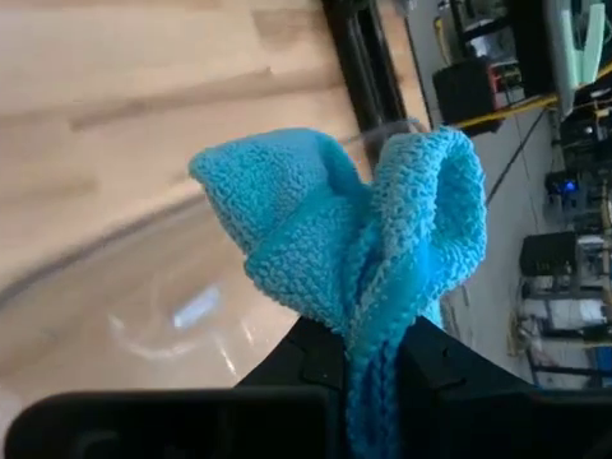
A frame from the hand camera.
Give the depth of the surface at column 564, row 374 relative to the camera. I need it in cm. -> 360.8 centimeters.
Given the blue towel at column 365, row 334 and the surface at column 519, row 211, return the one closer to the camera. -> The blue towel at column 365, row 334.
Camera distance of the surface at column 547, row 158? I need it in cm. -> 512.1 centimeters.
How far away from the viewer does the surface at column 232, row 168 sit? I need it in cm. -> 10.0 centimeters.
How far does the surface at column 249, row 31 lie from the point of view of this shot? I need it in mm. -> 301 millimeters.
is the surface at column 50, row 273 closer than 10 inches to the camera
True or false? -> True.
